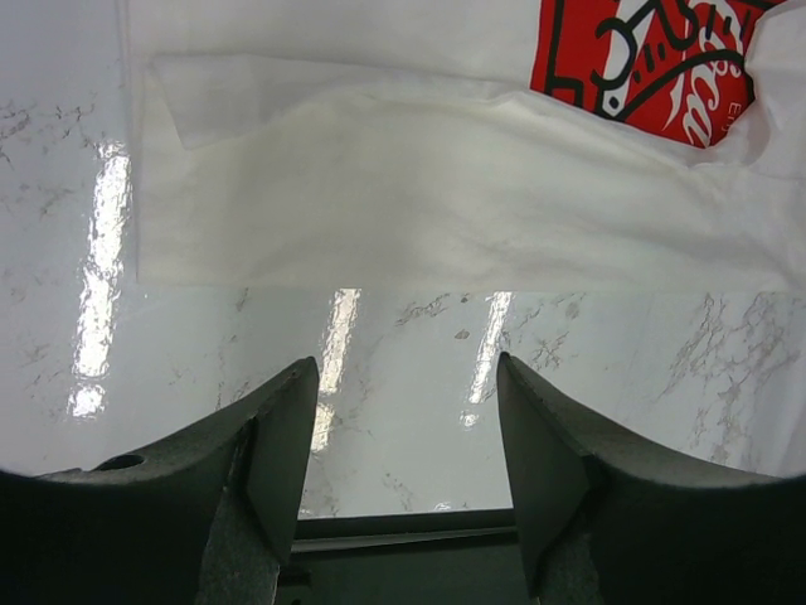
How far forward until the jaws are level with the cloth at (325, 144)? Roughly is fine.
0.16 m
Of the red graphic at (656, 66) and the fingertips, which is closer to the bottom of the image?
the fingertips
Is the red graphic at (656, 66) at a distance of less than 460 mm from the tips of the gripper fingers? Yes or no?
yes
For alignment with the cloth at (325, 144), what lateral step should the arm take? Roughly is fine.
left by 0.04 m
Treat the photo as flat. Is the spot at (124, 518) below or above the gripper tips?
below
